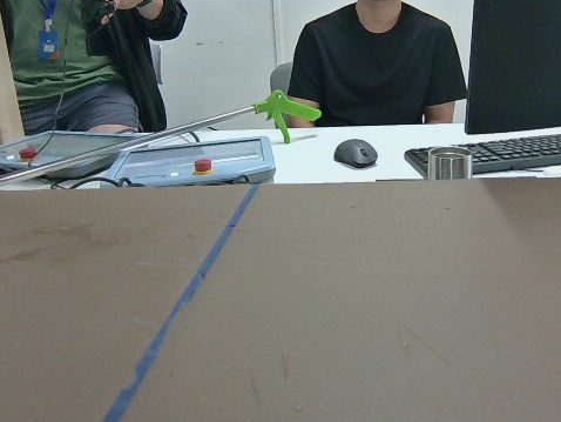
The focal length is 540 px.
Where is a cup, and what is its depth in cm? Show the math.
Pixel: (448, 162)
Endpoints: (427, 162), (471, 162)
Size in the image = 471 − 427 = 44 px
True size ≈ 5.5 cm
Distance = focal length × true size / size in the image = 540 × 5.5 / 44 = 67.5 cm
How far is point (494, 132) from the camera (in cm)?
74.0
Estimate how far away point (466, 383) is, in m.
0.321
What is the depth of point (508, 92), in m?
0.726
